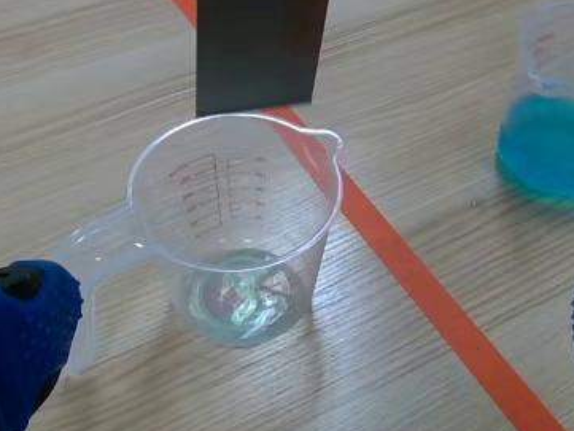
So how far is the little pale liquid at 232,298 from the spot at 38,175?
Approx. 19.9cm
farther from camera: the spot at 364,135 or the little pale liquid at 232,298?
The spot at 364,135
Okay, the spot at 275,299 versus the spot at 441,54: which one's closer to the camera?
The spot at 275,299
